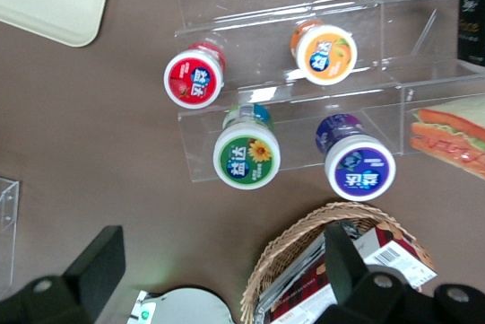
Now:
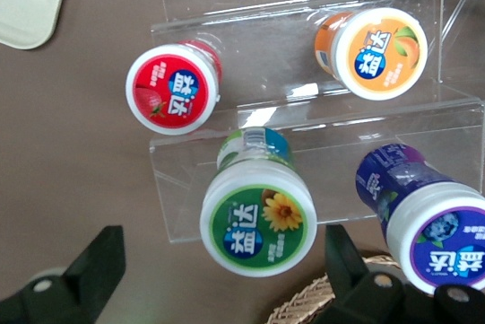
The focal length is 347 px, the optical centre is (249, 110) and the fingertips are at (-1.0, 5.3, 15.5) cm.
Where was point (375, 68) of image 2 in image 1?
[322, 64]
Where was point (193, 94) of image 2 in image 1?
[206, 82]
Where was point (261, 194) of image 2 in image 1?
[247, 141]
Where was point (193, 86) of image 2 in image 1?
[206, 77]
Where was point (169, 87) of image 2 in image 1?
[191, 78]
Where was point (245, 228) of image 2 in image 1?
[238, 160]
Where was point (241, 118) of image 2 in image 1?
[240, 96]
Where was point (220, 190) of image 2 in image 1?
[224, 139]
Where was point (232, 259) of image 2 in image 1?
[232, 179]
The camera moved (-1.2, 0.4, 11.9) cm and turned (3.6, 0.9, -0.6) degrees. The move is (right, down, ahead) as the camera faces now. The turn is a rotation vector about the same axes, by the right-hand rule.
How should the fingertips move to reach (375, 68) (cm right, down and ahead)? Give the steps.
In image 1: (322, 64)
Lens distortion: small
With the camera's turn undone = (322, 64) rotated by (-3.6, -0.9, 0.6) degrees = (316, 87)
Shift in x = 316 - 375 = -59 px
Pixels from centre = 316 - 249 = 67 px
Depth = (focal length * move right - pixels from centre * move ahead) / shift = (347 * (-1.2) - 67 * 11.9) / (-59) = (-416.4 - 797.3) / (-59) = -1213.7 / (-59) = 20.6 cm
Right of the camera = (x - centre x) * depth / focal length = (375 - 249) * 20.6 / 347 = 7.5 cm
Down from the camera = (y - centre y) * depth / focal length = (68 - 110) * 20.6 / 347 = -2.5 cm
Offset = (right, down, depth) - fingertips = (7.5, -2.5, 20.6) - (-1.0, 5.3, 15.5) = (8.5, -7.8, 5.1) cm
Would closing now pinch that exact spot? no
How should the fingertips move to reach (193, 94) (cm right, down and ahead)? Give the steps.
In image 1: (206, 82)
Lens distortion: small
With the camera's turn undone = (206, 82) rotated by (-3.6, -0.9, 0.6) degrees = (201, 103)
Shift in y = 103 - 94 = 9 px, too small to triangulate
Estimated depth ~ 20.7 cm
Right of the camera = (x - centre x) * depth / focal length = (193 - 249) * 20.7 / 347 = -3.3 cm
Down from the camera = (y - centre y) * depth / focal length = (94 - 110) * 20.7 / 347 = -1.0 cm
Offset = (right, down, depth) - fingertips = (-3.3, -1.0, 20.7) - (-1.0, 5.3, 15.5) = (-2.3, -6.3, 5.2) cm
Would closing now pinch that exact spot? no
